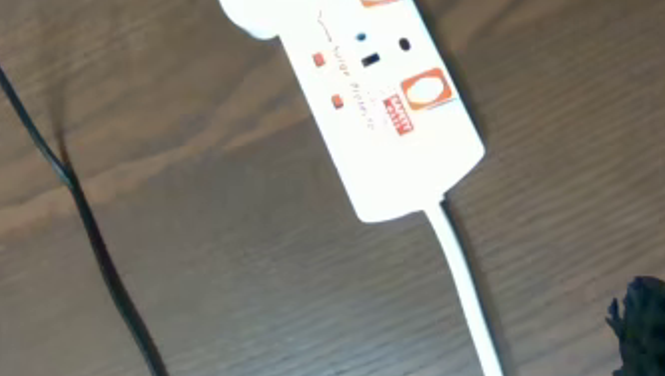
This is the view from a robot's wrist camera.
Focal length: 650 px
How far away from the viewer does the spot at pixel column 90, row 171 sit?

35.2 cm.

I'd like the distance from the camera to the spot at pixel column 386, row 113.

Its depth is about 30.0 cm.

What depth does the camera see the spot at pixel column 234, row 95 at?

It's roughly 33.9 cm from the lens.

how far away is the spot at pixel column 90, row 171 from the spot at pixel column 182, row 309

Approximately 9.2 cm.

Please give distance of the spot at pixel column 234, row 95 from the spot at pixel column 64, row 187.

I'd say 11.2 cm.

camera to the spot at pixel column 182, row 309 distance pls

Approximately 34.3 cm.

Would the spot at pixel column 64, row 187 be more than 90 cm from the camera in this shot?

no

